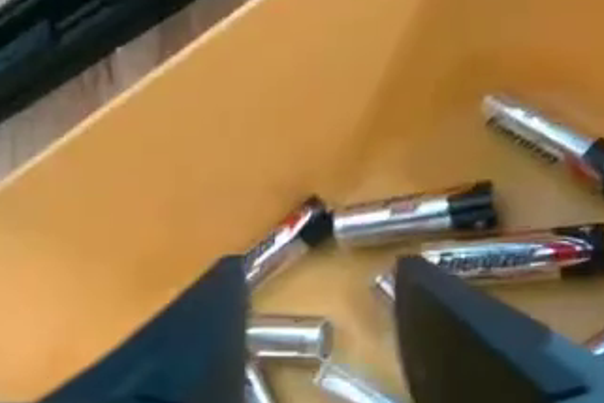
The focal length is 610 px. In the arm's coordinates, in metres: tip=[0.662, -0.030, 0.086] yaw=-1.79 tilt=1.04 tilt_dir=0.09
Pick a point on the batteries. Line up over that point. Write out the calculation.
Batteries: pixel (467, 221)
Going straight down, the gripper lands at: (445, 393)
Gap right in the picture ≈ 0.017 m
Gap up in the picture ≈ 0.043 m
Picture right, in the arm's axes = (cos(yaw), sin(yaw)) = (cos(-1.79), sin(-1.79)) = (-0.217, -0.976)
Picture up, in the arm's axes = (-sin(yaw), cos(yaw)) = (0.976, -0.217)
Move = gap right × picture right + gap up × picture up = 0.017 × (-0.217, -0.976) + 0.043 × (0.976, -0.217) = (0.038, -0.026) m
New position = tip + move = (0.662, -0.030) + (0.038, -0.026) = (0.700, -0.056) m
Length of the move = √(0.038² + (-0.026)²) = 0.046 m
Lined up already (within 0.02 m)? 0.046 ≥ 0.02, so no
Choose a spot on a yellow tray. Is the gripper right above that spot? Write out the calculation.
Yellow tray: pixel (221, 119)
Going straight down, the gripper lands at: (445, 393)
Gap right in the picture ≈ -0.041 m
Gap up in the picture ≈ 0.070 m
Picture right, in the arm's axes = (cos(yaw), sin(yaw)) = (cos(-1.79), sin(-1.79)) = (-0.217, -0.976)
Picture up, in the arm's axes = (-sin(yaw), cos(yaw)) = (0.976, -0.217)
Move = gap right × picture right + gap up × picture up = -0.041 × (-0.217, -0.976) + 0.070 × (0.976, -0.217) = (0.077, 0.025) m
New position = tip + move = (0.662, -0.030) + (0.077, 0.025) = (0.739, -0.005) m
Length of the move = √(0.077² + 0.025²) = 0.081 m
Lined up (within 0.02 m)? 0.081 ≥ 0.02, so no
